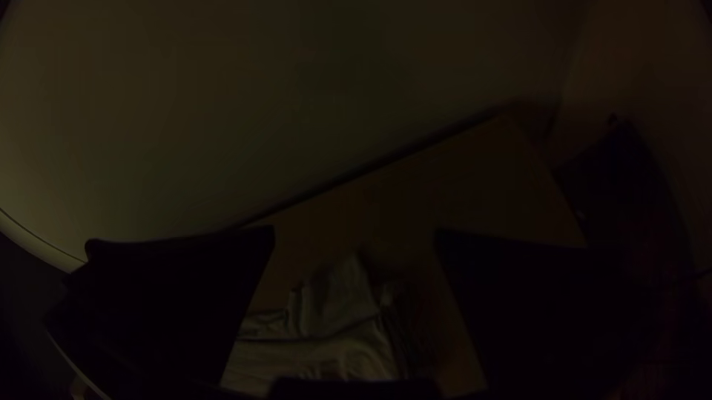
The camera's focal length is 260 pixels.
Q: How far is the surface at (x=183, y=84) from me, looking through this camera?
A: Around 26.9 cm.
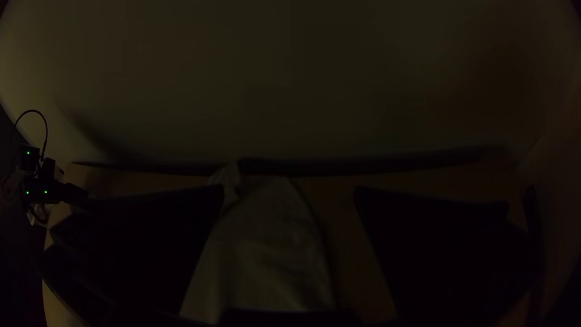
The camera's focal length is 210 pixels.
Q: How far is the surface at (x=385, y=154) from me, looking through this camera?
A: Around 28.1 cm.
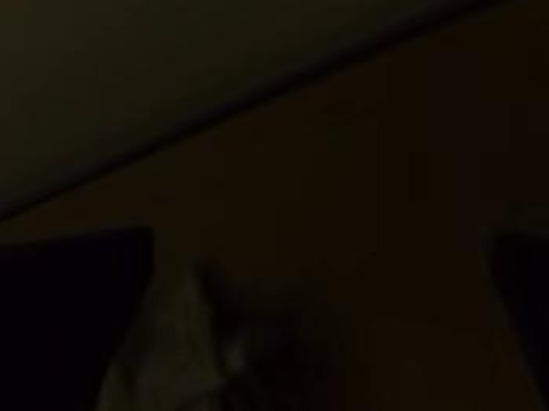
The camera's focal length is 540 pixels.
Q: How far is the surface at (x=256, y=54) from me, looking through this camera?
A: Around 48.1 cm.
